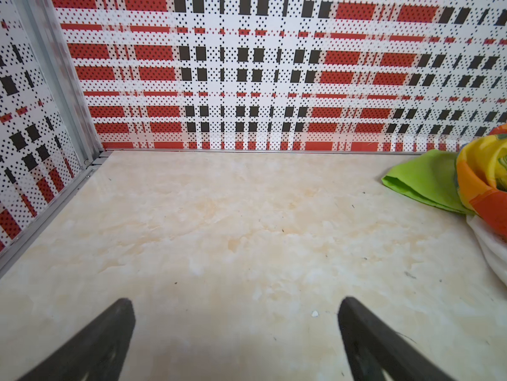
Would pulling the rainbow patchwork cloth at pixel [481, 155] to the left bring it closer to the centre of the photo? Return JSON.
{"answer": "yes"}
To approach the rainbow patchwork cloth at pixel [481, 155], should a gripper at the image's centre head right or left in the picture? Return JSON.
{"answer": "right"}
